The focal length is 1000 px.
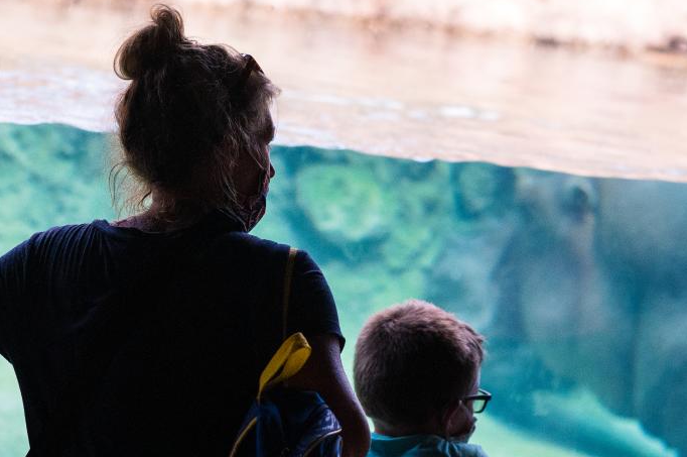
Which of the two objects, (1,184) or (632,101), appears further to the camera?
(1,184)

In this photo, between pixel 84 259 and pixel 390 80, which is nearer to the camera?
pixel 84 259

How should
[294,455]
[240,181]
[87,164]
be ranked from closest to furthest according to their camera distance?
1. [294,455]
2. [240,181]
3. [87,164]

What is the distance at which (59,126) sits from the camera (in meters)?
7.39

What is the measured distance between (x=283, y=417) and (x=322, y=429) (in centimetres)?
5

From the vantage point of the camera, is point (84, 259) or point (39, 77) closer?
point (84, 259)

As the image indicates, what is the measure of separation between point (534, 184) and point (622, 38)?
261 centimetres

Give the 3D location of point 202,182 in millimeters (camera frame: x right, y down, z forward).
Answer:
(-182, -60, 1285)

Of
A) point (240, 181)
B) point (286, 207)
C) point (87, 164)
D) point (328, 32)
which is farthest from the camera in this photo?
point (87, 164)

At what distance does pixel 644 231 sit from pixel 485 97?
268 cm

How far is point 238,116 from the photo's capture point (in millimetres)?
1298

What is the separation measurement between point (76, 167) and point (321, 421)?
26.4 ft

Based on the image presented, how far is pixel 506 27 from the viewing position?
4507 mm

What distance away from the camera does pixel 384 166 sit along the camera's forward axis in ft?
23.9

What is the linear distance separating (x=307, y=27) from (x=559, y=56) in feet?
3.87

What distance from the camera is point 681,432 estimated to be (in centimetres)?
748

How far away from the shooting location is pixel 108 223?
4.29 feet

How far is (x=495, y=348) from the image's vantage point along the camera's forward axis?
8.47m

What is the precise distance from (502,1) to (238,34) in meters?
1.19

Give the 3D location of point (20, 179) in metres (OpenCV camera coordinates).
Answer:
(-2.87, -0.44, 8.74)

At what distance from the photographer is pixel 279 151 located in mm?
8427

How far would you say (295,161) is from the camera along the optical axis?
7.41 metres

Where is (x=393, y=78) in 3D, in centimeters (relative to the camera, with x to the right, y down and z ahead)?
(23, -71, 474)
